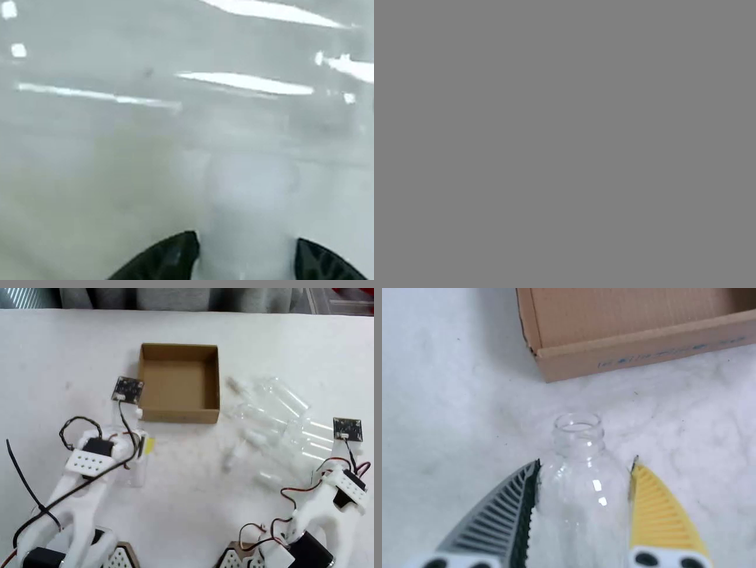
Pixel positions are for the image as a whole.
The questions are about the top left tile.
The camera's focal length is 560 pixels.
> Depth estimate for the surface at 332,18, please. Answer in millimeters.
Around 148 mm
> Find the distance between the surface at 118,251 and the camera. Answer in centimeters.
Around 14.4 cm
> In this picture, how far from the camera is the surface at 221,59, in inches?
Around 5.7 in
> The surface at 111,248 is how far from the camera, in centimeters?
Around 14.4 cm
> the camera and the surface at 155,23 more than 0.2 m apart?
No
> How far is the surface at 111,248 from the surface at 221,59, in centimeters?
Around 5.5 cm
